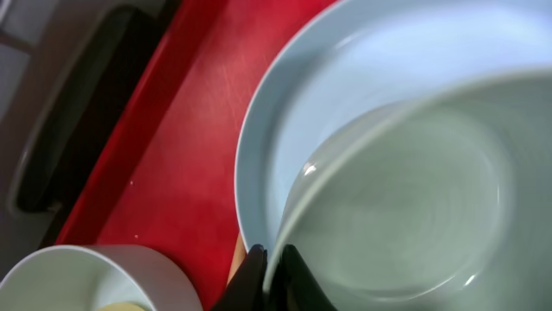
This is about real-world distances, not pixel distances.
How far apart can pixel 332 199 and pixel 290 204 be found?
2.1 centimetres

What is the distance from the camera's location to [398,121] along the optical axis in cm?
12.5

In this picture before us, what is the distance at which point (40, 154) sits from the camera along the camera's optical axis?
0.168 meters

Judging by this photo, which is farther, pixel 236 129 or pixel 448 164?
pixel 236 129

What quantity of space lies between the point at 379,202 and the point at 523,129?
68 mm

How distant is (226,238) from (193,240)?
22 millimetres

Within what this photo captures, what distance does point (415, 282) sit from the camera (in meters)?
0.132

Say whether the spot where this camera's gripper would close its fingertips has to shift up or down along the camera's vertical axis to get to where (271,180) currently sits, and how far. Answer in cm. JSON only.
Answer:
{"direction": "up", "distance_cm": 2.2}

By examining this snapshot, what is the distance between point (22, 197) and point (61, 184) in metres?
0.021

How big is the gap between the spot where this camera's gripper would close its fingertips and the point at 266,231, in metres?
0.053

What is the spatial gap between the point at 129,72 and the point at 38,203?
10.6cm

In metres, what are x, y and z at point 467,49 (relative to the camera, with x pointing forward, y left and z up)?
(0.126, -0.089, 0.048)

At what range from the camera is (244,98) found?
163 millimetres

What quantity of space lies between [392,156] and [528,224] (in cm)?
6.3

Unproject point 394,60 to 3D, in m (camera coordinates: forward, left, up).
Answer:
(0.135, -0.059, 0.046)

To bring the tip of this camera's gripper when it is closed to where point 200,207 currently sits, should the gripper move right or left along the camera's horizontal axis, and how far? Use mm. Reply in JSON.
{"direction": "left", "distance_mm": 43}

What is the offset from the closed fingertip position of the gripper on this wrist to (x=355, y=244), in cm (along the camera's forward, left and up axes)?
(4.2, -4.0, -0.9)

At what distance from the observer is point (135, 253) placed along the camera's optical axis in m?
0.153

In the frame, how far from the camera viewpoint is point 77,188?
0.187m

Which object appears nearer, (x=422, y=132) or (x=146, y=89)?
(x=422, y=132)

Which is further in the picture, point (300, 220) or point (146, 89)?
point (146, 89)

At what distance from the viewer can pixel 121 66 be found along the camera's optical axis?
179 millimetres

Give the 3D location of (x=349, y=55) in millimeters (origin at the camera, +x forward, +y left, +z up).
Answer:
(138, -38, 49)

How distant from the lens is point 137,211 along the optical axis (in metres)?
0.179

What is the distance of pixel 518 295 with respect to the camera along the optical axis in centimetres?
12.1
